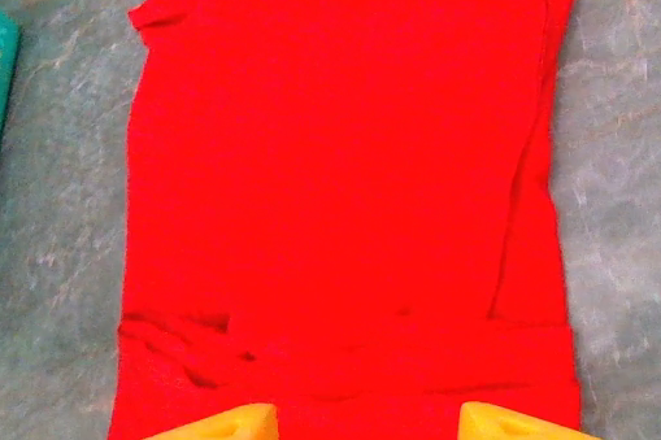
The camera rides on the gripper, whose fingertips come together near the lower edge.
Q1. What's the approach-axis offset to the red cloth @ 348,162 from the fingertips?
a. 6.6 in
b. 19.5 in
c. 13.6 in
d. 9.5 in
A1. a

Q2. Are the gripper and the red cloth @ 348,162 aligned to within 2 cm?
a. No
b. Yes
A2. b

